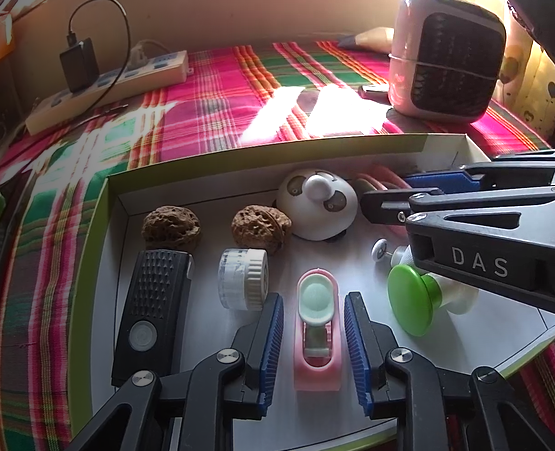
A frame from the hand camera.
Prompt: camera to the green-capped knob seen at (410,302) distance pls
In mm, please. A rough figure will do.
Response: About 107mm.

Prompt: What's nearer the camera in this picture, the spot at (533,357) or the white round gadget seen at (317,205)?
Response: The spot at (533,357).

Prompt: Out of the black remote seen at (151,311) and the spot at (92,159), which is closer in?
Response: The black remote seen at (151,311).

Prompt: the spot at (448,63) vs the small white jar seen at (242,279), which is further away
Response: The spot at (448,63).

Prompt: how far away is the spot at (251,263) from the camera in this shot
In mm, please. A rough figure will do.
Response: About 116mm.

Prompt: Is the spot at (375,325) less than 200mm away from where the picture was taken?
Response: Yes.

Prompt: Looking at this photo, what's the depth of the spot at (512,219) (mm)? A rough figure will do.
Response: About 61mm.

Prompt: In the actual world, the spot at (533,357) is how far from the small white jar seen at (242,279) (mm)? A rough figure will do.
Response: About 126mm.

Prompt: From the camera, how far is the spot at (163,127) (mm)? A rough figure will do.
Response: About 238mm.

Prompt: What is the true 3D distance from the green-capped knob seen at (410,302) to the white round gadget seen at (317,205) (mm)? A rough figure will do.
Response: About 68mm.

